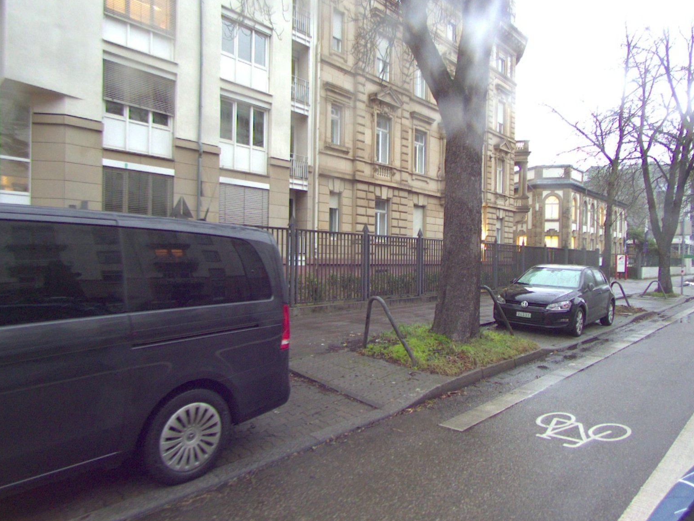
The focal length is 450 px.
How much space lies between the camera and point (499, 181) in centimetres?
3023

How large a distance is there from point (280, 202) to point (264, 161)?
161 cm

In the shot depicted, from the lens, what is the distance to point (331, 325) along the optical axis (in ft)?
29.5

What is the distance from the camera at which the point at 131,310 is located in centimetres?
279

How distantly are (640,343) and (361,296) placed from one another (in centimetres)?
612

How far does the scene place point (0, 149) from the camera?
14.0m

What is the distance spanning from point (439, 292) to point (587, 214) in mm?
43605

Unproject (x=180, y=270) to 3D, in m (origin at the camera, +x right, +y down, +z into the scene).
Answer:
(-1.16, 0.07, 3.11)

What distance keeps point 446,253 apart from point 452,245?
0.18m

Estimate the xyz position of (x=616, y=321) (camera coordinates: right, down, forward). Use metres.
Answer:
(6.76, 1.48, 11.52)

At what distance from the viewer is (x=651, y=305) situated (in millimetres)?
16402

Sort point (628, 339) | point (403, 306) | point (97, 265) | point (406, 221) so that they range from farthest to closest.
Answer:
1. point (406, 221)
2. point (403, 306)
3. point (628, 339)
4. point (97, 265)

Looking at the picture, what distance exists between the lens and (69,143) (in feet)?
39.4

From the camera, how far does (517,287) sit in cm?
971

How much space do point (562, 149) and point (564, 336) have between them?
23.9ft

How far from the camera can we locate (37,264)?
248 cm

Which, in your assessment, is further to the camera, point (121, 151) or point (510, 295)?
point (121, 151)

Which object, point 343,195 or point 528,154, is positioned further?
point 528,154

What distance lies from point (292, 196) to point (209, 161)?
4.41 m

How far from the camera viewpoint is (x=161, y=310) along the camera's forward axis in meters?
2.94

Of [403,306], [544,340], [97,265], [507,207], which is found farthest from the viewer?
[507,207]

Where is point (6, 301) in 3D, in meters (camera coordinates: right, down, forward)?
(-1.80, 0.21, 2.33)

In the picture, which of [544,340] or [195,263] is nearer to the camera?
[195,263]
